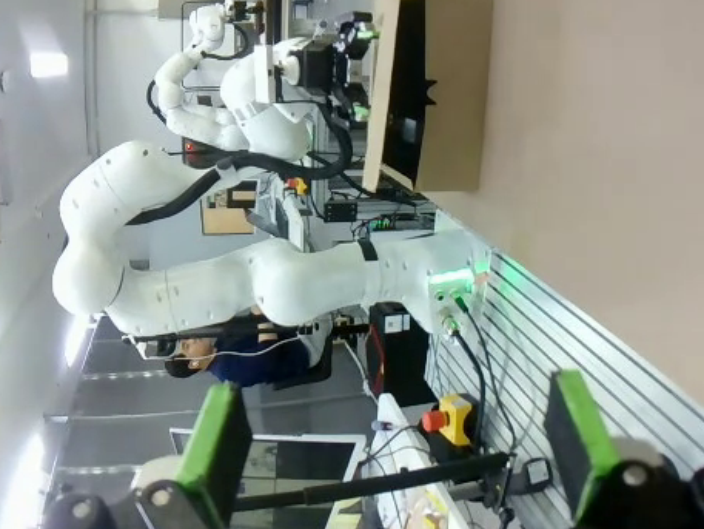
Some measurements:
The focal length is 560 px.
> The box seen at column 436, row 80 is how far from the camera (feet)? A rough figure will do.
2 feet.
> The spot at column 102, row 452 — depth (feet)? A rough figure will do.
12 feet.
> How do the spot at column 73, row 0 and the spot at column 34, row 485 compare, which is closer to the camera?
The spot at column 34, row 485.
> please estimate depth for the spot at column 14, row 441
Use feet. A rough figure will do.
10 feet.
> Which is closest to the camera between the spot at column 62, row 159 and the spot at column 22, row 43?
The spot at column 22, row 43.
